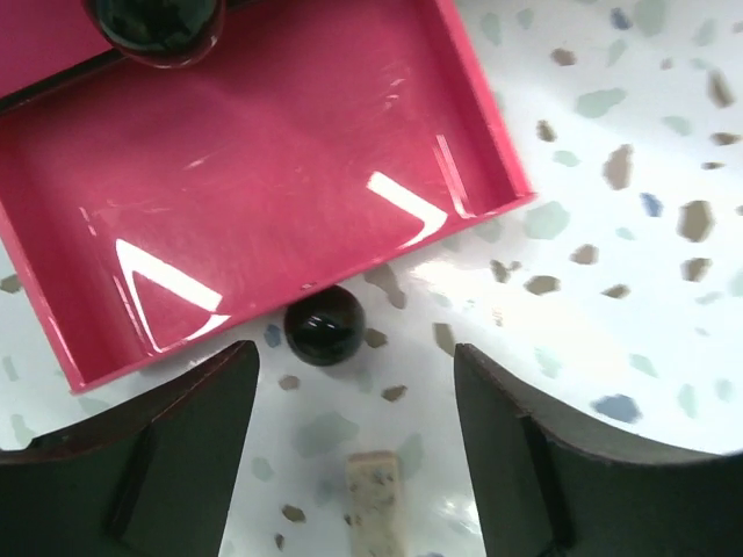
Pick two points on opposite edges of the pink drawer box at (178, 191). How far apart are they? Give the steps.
Actual size ≈ 17.2 cm
Edge pixels: (13, 262), (478, 63)
Size in pixels = √((478 - 13)² + (262 - 63)²) = 506 px
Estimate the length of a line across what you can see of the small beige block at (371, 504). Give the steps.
Actual size ≈ 1.9 cm
Edge pixels: (351, 506), (401, 503)
Size in pixels = √((401 - 351)² + (506 - 503)²) = 50 px
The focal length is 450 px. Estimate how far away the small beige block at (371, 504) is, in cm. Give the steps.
Distance = focal length × actual size / size in pixels = 450 × 1.9 / 50 = 17.1 cm
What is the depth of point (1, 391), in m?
0.19
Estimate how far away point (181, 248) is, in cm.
18.6
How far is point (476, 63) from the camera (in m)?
0.16
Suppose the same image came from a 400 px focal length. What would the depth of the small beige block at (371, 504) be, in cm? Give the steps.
Distance = focal length × actual size / size in pixels = 400 × 1.9 / 50 = 15.2 cm
